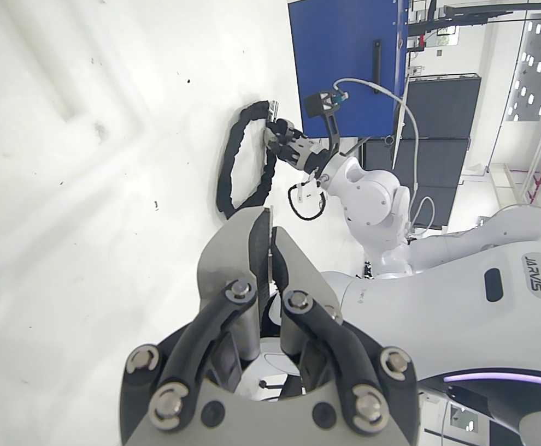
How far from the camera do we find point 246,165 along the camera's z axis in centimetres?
49.1

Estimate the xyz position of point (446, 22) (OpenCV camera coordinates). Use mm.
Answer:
(1497, -1712, 2129)

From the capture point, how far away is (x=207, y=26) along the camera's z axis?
0.365 meters

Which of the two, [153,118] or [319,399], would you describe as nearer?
[319,399]

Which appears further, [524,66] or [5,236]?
[524,66]

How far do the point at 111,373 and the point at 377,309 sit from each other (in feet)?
1.479

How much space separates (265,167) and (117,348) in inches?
15.67

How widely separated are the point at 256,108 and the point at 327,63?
47.4 centimetres

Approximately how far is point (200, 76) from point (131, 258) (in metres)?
0.262

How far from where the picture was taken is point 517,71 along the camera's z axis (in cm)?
451.7

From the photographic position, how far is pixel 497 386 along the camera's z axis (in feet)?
1.081

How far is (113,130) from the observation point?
0.859ft

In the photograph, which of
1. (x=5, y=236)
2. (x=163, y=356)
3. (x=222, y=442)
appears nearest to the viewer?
(x=222, y=442)

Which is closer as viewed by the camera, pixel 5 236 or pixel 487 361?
pixel 5 236

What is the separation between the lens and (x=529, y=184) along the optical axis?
212.66 inches

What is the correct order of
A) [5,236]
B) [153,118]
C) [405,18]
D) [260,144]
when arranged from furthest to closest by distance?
[405,18], [260,144], [153,118], [5,236]

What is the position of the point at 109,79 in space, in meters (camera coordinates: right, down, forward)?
(-0.158, -0.141, 0.251)

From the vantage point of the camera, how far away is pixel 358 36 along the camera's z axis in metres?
0.727

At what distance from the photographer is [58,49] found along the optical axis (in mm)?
209

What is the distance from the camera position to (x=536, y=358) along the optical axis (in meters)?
0.295

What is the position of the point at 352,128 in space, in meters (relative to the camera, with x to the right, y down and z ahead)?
(0.269, -0.311, 0.856)

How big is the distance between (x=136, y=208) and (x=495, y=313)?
1.639 ft

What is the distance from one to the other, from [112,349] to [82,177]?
188 mm
